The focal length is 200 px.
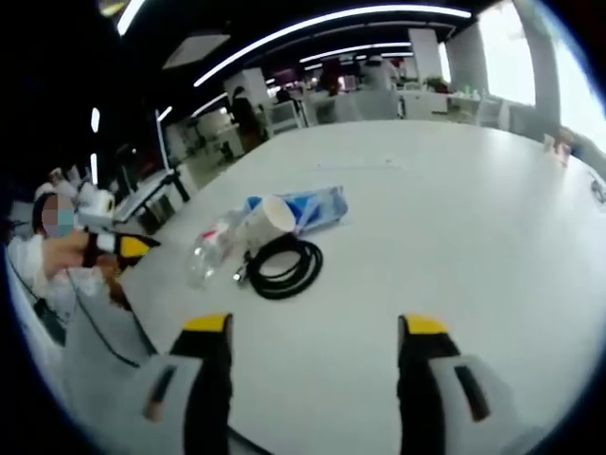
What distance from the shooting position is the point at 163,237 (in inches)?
20.00

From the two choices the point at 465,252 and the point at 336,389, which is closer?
the point at 336,389

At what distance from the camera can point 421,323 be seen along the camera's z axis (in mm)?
91

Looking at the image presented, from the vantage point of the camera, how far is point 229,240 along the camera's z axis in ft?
1.26

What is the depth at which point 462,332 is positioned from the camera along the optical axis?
147mm

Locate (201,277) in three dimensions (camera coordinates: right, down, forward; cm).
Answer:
(-20.6, 8.8, 32.0)

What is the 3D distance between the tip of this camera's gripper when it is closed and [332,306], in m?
0.11

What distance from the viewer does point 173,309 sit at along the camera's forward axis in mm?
274

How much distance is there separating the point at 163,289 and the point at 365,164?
0.58 m

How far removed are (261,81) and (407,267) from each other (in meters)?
6.61

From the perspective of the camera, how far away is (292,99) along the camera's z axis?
254.8cm

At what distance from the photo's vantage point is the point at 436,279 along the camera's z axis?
0.21 m

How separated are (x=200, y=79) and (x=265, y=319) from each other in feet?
19.95

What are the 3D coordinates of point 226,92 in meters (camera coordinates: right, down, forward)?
(-2.570, -4.139, 4.499)

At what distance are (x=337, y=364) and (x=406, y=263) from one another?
15.6 cm

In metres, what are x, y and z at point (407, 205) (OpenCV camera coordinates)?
(0.173, -0.045, 0.328)

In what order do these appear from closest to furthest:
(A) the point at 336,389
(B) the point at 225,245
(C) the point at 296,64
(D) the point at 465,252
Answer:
(A) the point at 336,389 → (D) the point at 465,252 → (B) the point at 225,245 → (C) the point at 296,64

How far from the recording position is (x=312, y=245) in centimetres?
30.4

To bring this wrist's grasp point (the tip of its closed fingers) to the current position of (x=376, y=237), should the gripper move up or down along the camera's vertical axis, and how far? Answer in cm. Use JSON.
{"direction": "up", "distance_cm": 4.4}

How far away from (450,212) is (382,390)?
293 mm

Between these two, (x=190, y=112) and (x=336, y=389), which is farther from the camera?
(x=190, y=112)

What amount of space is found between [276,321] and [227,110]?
20.430 feet

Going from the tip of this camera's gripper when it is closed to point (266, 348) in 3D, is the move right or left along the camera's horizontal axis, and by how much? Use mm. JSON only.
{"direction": "left", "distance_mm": 65}

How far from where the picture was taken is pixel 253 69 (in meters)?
4.33

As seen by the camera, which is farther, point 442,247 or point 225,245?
point 225,245

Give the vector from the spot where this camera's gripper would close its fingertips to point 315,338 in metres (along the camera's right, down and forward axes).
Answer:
(-0.007, 0.067, 0.071)

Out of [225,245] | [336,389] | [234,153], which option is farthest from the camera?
[234,153]
